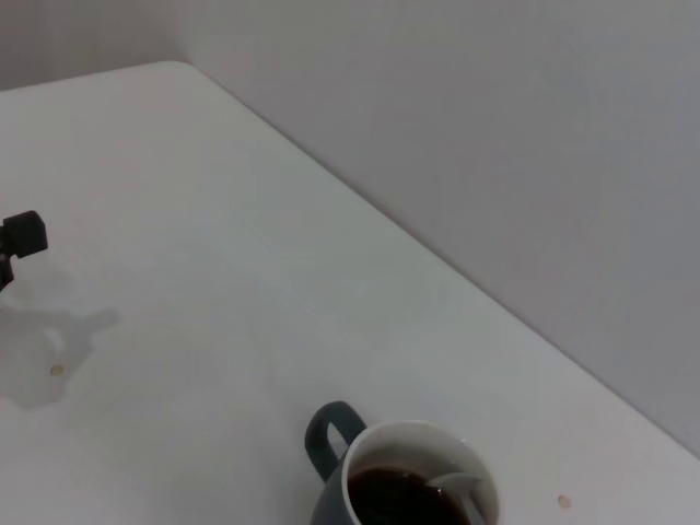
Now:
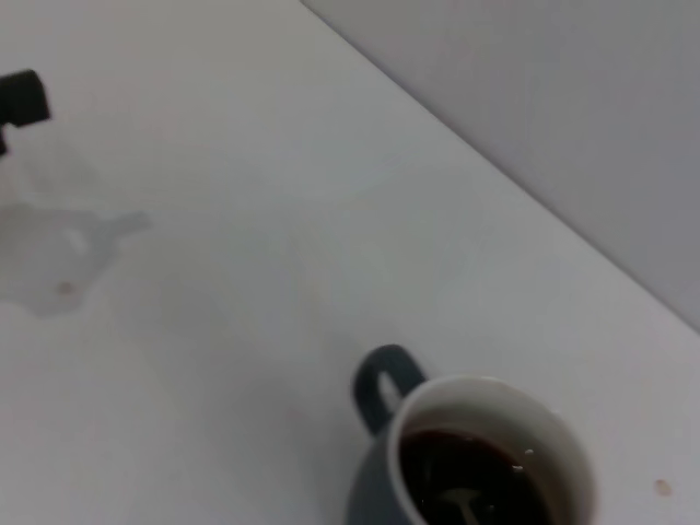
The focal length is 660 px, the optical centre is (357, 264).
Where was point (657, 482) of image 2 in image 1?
[559, 498]
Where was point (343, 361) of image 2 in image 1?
[297, 421]
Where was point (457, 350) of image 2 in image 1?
[391, 403]
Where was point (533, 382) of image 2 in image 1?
[455, 424]
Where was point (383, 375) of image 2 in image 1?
[330, 428]
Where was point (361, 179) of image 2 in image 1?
[301, 264]
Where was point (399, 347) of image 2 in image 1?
[344, 402]
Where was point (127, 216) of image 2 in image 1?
[101, 311]
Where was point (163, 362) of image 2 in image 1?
[144, 436]
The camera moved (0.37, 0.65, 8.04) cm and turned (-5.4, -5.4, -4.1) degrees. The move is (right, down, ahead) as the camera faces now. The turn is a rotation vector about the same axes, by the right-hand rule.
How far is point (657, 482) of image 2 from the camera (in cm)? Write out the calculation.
In image 1: (559, 498)
Lens distortion: small
Without the rotation = (559, 498) rotated by (5.4, 5.4, 4.1) degrees = (607, 452)
Parallax in x = 607 - 657 = -50 px
Pixels from centre = 607 - 357 = 250 px
Depth = (focal length * move right - pixels from centre * move ahead) / parallax = (660 * 0.37 - 250 * 8.04) / (-50) = (244.2 - 2010) / (-50) = -1765.8 / (-50) = 35.3 cm
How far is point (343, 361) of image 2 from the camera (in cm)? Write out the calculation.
In image 1: (297, 421)
Lens distortion: small
Without the rotation = (297, 421) rotated by (5.4, 5.4, 4.1) degrees = (351, 354)
Parallax in x = 351 - 343 = 8 px, too small to triangulate
Depth by eye ≈ 36.2 cm
